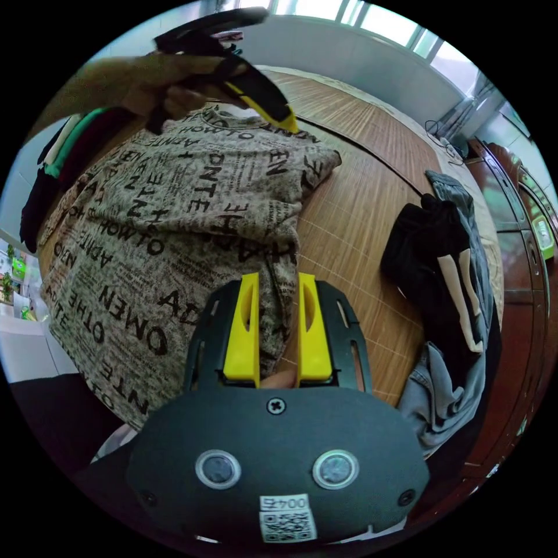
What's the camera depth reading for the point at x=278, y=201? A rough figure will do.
Roughly 229 mm.
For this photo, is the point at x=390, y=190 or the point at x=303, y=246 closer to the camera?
The point at x=303, y=246 sits closer.
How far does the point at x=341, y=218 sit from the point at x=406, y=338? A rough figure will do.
The distance is about 251 mm.
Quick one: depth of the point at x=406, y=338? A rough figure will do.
The camera is 239 mm from the point at x=406, y=338.
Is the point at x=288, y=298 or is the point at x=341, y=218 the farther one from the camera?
Probably the point at x=341, y=218.
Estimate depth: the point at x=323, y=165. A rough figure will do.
251 mm.
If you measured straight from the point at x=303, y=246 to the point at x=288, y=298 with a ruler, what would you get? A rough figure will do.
Just about 86 mm.
